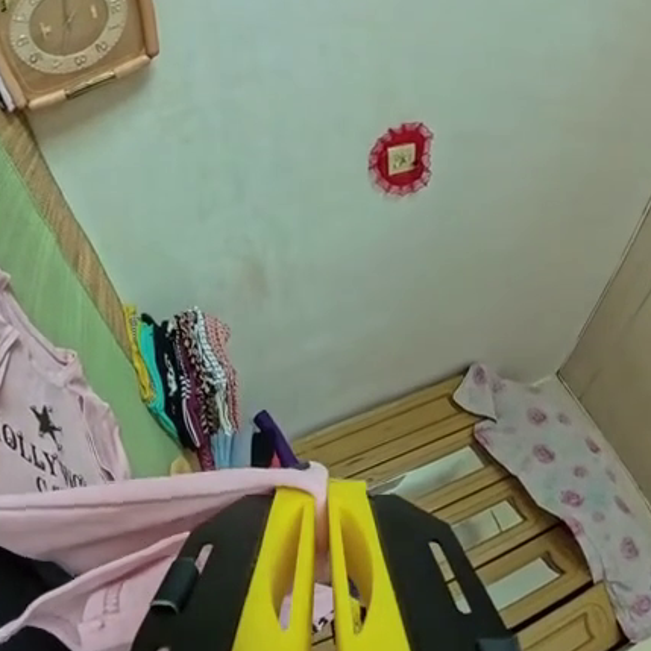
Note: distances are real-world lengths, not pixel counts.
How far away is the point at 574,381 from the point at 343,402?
2.066 m

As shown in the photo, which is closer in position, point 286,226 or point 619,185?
point 286,226

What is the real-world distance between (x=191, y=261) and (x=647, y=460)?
3100 mm

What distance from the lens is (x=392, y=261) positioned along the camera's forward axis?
1863 millimetres

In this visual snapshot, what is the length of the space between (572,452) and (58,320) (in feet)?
8.253

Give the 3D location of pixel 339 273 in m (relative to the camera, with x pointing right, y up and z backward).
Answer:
(0.055, 0.212, -1.791)

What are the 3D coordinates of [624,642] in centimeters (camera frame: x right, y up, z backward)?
(160.4, -144.4, -143.9)

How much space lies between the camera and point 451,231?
1.875 metres

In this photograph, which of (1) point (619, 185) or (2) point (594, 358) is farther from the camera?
(2) point (594, 358)

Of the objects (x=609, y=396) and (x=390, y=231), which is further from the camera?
(x=609, y=396)

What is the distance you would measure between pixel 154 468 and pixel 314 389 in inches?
50.22

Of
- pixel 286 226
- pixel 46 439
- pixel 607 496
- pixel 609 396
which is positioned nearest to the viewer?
pixel 46 439

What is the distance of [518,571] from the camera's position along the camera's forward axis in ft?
5.796

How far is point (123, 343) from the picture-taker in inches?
48.98

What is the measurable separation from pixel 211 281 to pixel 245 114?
592 millimetres

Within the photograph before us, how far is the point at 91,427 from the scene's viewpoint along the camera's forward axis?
0.691 m

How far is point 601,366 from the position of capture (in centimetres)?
288.0

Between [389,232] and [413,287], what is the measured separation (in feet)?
1.194

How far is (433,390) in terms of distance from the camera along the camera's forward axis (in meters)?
2.567

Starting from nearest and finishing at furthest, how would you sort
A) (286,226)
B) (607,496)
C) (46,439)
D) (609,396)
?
(46,439)
(286,226)
(607,496)
(609,396)

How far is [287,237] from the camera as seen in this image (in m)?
1.580

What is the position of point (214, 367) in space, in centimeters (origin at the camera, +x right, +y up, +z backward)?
(-32.7, -11.5, -126.0)

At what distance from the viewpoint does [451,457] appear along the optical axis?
7.439 feet
